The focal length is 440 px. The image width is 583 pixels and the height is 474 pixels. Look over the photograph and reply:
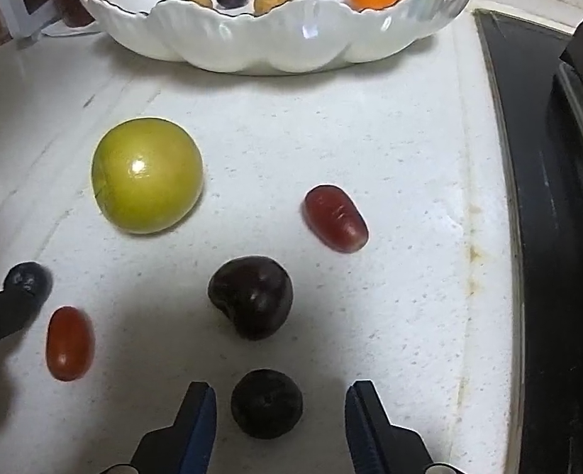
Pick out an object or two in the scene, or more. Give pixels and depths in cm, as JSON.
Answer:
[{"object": "small dark fruit", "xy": [266, 403], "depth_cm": 12.5}]

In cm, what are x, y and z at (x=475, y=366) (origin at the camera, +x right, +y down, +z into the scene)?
(6.7, 4.5, 14.3)

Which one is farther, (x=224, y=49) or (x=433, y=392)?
(x=224, y=49)

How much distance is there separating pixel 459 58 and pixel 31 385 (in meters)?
0.321

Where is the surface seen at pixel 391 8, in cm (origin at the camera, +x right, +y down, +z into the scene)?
(4.9, -11.3, 19.1)

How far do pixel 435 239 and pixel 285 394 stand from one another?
0.307 feet

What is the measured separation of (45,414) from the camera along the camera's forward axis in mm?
134

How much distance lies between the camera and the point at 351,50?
0.222 meters

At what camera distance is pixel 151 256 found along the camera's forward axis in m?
0.178

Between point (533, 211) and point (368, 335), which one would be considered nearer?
point (368, 335)

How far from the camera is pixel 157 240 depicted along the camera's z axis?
183 millimetres

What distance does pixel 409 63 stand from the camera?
272 millimetres

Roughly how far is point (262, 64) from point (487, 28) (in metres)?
0.211

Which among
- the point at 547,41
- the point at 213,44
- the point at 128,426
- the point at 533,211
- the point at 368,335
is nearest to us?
the point at 128,426

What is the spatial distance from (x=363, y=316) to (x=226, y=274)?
52 millimetres

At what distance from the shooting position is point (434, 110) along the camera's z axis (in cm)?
23.8

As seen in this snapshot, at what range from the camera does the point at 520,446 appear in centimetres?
11.7

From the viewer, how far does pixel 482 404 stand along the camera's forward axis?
5.26 inches
